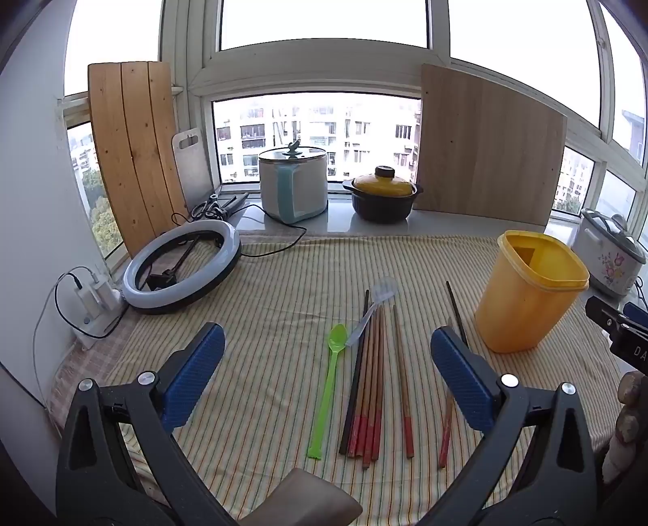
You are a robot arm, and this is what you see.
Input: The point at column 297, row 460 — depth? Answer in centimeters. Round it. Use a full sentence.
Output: From the lens, the point at column 297, row 460 is about 18 cm away.
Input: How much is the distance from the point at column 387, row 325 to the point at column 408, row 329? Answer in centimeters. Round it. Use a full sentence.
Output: Measured point to point, the point at column 387, row 325 and the point at column 408, row 329 are 3 cm apart.
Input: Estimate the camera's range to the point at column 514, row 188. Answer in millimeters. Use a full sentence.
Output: Along the camera's viewing axis, the point at column 514, row 188 is 587 mm out.
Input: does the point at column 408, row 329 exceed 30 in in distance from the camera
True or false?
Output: false
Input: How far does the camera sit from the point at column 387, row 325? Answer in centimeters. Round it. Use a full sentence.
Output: Measured from the camera, the point at column 387, row 325 is 33 cm away.
